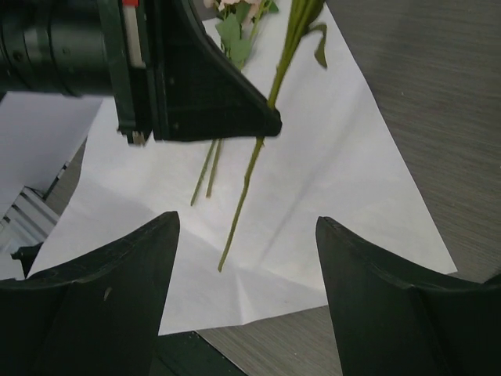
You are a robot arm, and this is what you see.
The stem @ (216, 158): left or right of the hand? left
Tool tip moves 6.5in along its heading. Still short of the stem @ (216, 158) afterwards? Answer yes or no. yes
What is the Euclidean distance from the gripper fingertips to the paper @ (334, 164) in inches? roughly 12.2in
